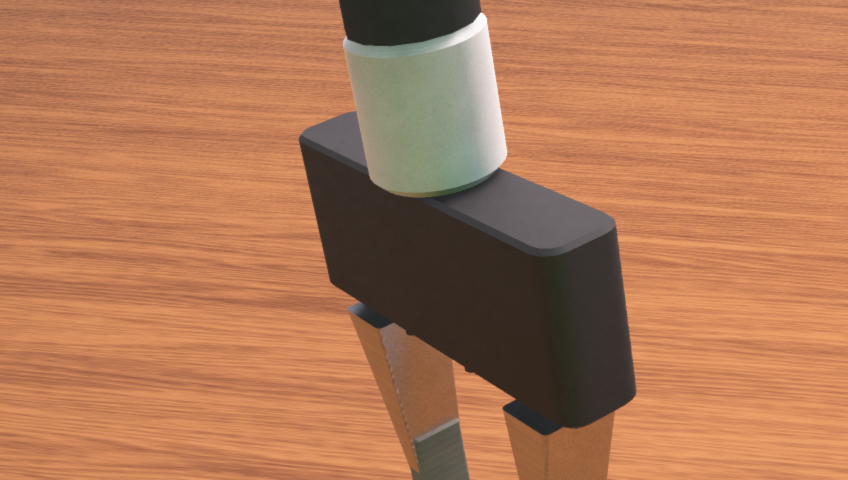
the spot at pixel 303,320 vs the spot at pixel 249,452 closest: The spot at pixel 249,452
the spot at pixel 500,222 distance from viewpoint: 1.3 ft
the spot at pixel 189,418 depth estimate: 4.1 ft
the spot at pixel 644,338 camera depth: 4.5 ft
the spot at pixel 362,89 depth (from camera): 1.4 ft
measured distance the spot at pixel 349,299 to the spot at pixel 249,452: 0.9 ft
